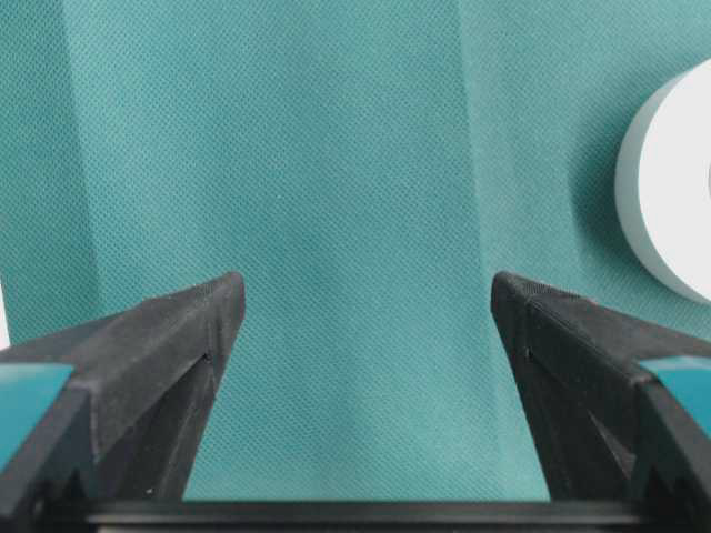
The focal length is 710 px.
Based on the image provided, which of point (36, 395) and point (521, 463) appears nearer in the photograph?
point (36, 395)

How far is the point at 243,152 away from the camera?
8.29 inches

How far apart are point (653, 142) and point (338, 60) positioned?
0.092 meters

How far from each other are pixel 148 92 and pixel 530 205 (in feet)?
0.390

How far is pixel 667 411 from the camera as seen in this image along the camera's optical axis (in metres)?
0.087

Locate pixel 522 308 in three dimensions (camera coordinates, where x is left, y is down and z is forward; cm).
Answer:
(-3.5, 0.9, 13.8)

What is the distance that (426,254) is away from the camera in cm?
21.2

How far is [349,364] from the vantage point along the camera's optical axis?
213 mm

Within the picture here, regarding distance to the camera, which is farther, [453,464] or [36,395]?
[453,464]

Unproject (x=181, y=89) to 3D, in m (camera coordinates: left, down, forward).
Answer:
(0.048, -0.051, 0.210)

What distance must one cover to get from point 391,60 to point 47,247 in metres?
0.117

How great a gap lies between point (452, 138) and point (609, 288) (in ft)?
0.214

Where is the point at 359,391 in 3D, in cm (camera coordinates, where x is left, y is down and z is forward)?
(-0.5, 3.9, 21.3)

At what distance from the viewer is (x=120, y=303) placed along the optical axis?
211 mm

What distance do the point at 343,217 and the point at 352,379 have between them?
1.92 inches

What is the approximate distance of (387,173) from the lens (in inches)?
8.31

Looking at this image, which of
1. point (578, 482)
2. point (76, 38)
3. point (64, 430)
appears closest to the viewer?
point (64, 430)

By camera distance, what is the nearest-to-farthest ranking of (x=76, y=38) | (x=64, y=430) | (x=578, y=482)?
(x=64, y=430), (x=578, y=482), (x=76, y=38)

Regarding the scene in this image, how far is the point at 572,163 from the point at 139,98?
131mm

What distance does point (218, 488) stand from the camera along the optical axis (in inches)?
8.41

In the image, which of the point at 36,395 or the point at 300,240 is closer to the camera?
the point at 36,395

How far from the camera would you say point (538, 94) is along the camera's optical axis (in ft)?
0.691

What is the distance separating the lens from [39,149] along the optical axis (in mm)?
209
